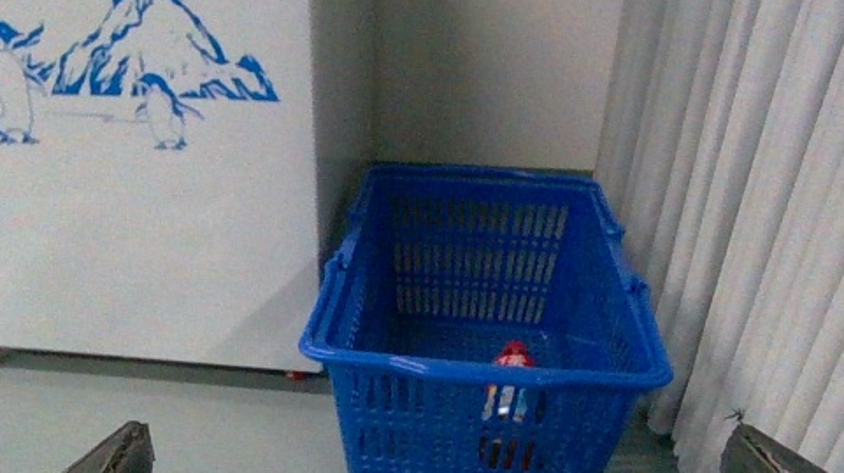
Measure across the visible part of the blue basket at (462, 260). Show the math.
Real size ≈ 33.3 cm
Edge pixels: (308, 324), (667, 362)
Apparent size = √((667 − 308)² + (362 − 324)²) = 361 px
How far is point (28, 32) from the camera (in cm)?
69.9
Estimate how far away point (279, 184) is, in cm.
76.0
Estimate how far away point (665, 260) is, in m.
0.84
